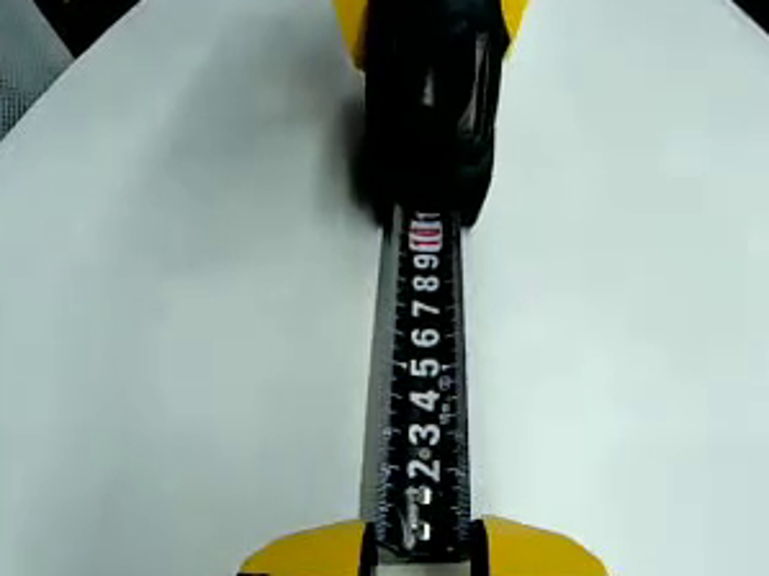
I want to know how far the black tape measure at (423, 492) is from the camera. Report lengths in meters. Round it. About 0.12 m.
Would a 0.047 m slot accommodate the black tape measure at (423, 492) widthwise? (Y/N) Y.
